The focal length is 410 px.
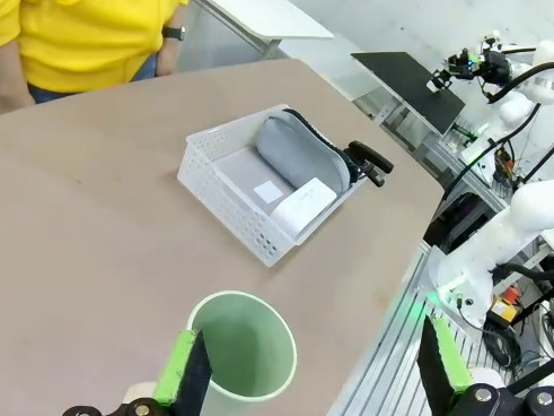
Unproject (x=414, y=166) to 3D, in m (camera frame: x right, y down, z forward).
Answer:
(0.382, -0.115, 1.090)

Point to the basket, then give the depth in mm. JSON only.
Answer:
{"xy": [220, 176], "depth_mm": 537}

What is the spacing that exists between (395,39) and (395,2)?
0.320 m

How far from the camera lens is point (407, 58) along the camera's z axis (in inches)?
100.59

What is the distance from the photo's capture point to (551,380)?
31.93 inches

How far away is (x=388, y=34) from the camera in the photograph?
3.225 meters

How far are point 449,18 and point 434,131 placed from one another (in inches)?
68.19

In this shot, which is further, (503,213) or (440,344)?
(503,213)

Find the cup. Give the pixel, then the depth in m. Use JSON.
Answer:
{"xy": [244, 346], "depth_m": 0.347}

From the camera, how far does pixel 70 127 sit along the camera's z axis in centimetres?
55.2

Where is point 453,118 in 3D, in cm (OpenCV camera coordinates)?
(98.1, -50.3, 210.7)

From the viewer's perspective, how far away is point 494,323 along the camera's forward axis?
99.8cm

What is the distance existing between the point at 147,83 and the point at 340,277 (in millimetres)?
494

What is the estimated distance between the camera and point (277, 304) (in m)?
0.539

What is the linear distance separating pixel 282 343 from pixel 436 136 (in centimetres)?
183.1

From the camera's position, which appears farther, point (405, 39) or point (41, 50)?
point (405, 39)

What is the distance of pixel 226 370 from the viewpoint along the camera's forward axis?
368 mm

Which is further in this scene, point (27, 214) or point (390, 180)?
point (390, 180)

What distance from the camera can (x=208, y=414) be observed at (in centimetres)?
29.4
